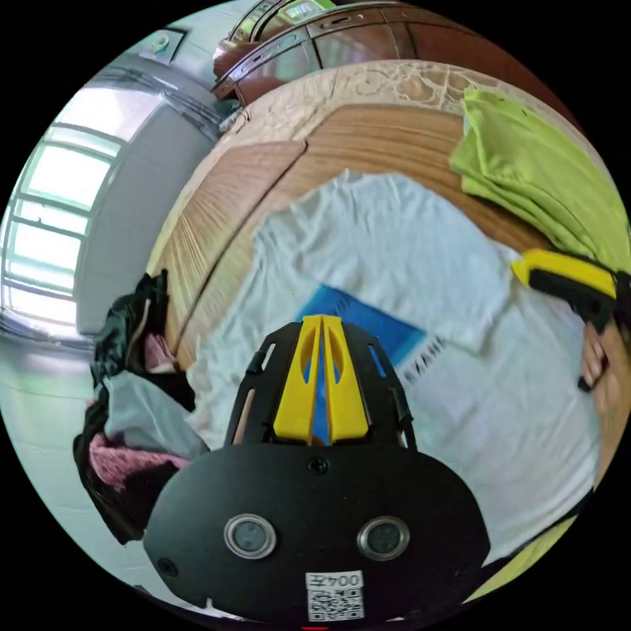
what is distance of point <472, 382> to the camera approximately 6.3 in
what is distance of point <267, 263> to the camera approximately 13.0 in
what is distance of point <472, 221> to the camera approximately 7.1 in
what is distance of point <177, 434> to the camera approximately 13.5 in
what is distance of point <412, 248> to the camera approximately 8.2 in
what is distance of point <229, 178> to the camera approximately 20.5 in
